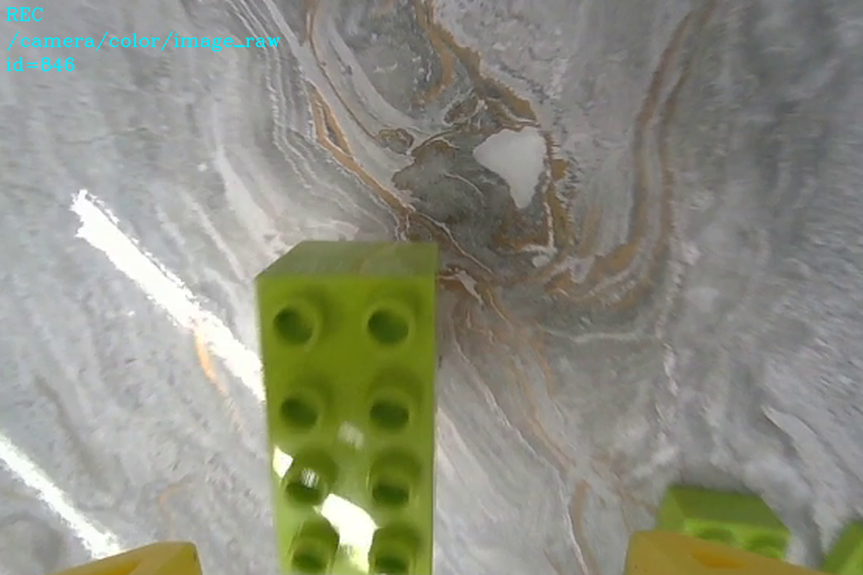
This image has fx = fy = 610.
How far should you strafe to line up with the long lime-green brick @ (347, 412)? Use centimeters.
left by 1.1 cm
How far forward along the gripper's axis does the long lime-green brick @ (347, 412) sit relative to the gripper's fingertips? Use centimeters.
2.5 cm
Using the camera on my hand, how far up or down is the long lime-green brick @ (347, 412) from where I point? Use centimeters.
up by 1.2 cm
